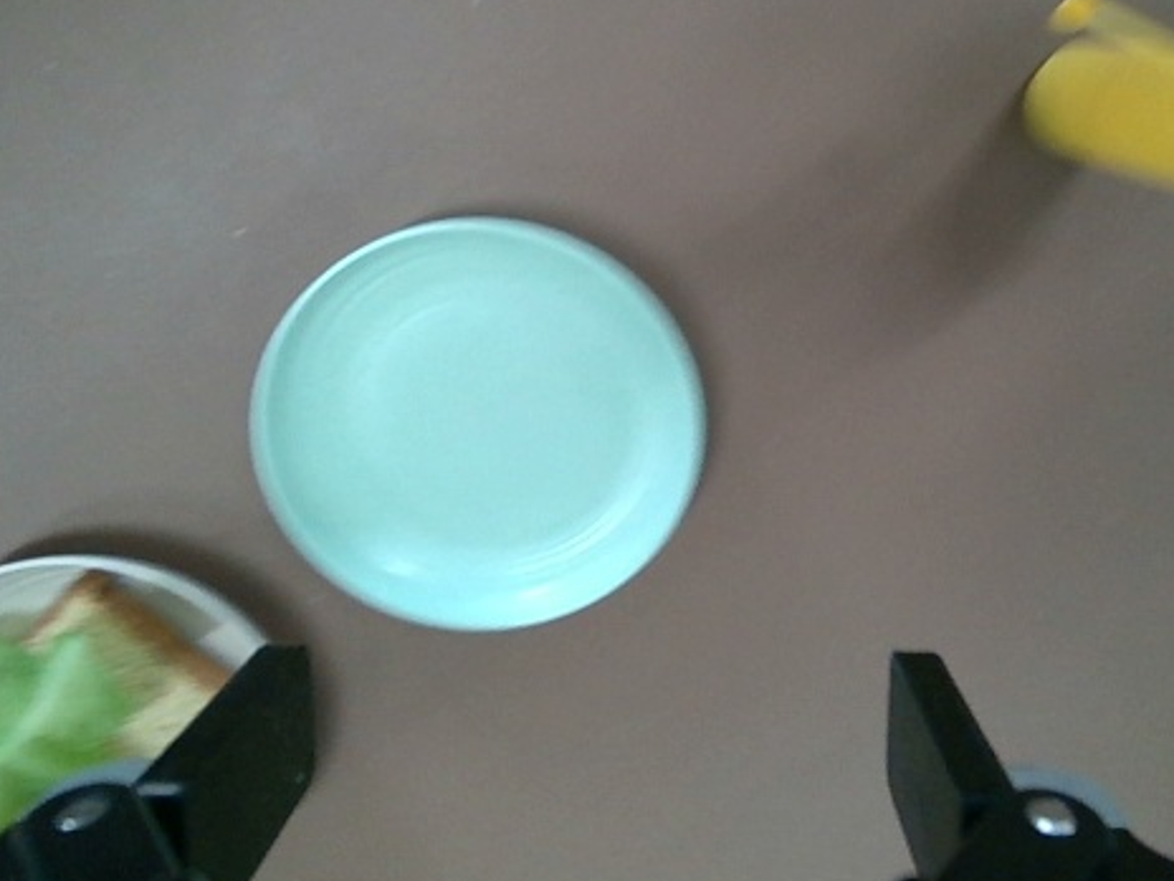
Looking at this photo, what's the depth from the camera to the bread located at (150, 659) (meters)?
0.47 m.
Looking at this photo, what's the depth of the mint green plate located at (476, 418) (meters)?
0.46 m.
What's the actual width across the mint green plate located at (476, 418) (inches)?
8 in.
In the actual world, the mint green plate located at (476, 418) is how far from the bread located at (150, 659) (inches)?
8 in.
